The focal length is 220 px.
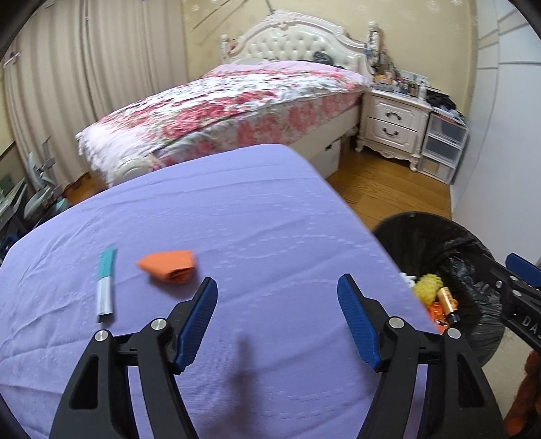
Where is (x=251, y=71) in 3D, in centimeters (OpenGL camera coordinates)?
(-18.3, 135.8, -162.6)

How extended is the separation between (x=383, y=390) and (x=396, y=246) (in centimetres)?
31.9

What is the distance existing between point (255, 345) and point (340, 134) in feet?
4.659

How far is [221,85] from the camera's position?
109.6 cm

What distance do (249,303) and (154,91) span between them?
3024 millimetres

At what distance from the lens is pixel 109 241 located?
205 millimetres

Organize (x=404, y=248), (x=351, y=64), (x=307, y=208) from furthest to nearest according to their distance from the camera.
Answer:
(x=351, y=64) → (x=404, y=248) → (x=307, y=208)

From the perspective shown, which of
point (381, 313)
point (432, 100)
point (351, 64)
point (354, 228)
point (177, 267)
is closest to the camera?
point (381, 313)

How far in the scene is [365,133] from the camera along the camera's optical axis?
1.491 meters

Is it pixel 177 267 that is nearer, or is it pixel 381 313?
pixel 381 313

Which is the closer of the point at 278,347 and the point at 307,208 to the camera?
the point at 278,347

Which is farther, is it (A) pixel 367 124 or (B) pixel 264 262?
(A) pixel 367 124

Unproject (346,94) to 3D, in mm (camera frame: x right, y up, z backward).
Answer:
(458, 771, -1099)

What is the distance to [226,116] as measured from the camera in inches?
22.60

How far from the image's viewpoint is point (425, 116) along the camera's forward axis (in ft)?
3.588

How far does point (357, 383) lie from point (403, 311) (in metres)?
0.062

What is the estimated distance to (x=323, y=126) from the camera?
1.049m

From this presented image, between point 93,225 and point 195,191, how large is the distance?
0.166 meters

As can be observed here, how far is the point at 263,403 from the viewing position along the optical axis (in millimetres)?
93

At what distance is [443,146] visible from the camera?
1157 mm

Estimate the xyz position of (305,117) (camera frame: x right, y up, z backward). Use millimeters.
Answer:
(151, 454, -869)

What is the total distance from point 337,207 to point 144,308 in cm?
20.3

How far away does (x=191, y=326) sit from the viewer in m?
0.076
